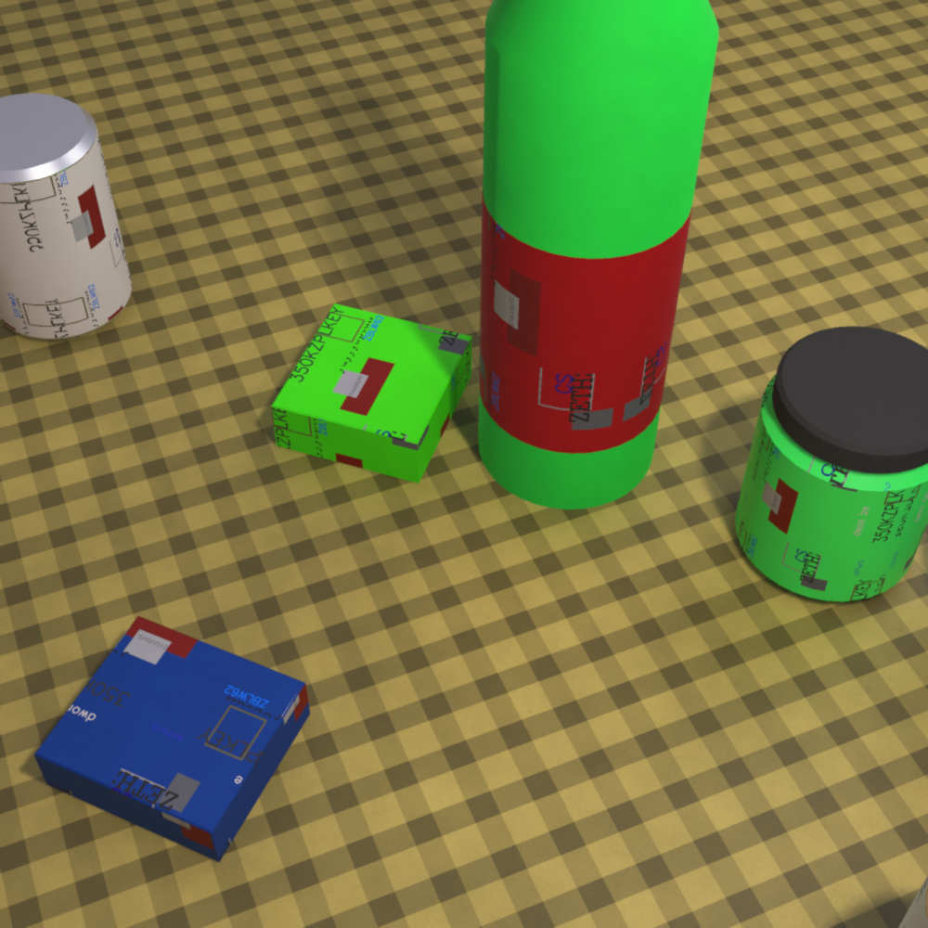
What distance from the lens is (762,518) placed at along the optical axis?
0.617m

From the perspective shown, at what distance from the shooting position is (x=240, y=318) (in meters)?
0.758

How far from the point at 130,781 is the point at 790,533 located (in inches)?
11.61

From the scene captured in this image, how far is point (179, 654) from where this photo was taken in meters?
0.581

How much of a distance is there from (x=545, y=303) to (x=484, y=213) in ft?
0.150

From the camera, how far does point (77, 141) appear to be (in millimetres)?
681

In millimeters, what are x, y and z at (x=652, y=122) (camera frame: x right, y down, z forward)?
(69, -125, 510)

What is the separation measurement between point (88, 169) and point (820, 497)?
38.7 centimetres

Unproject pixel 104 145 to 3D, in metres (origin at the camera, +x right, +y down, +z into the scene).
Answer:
(-0.224, -0.199, 0.865)

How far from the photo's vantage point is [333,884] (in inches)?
21.25

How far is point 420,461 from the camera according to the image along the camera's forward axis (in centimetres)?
67.1

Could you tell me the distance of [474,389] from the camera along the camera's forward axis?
722mm

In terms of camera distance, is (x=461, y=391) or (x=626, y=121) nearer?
(x=626, y=121)

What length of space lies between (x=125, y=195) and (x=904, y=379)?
1.565 feet

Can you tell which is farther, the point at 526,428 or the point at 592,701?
the point at 526,428

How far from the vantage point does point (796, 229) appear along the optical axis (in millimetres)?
812

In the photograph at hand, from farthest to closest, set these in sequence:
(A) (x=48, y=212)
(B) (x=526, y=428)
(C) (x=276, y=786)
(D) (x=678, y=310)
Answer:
(D) (x=678, y=310)
(A) (x=48, y=212)
(B) (x=526, y=428)
(C) (x=276, y=786)
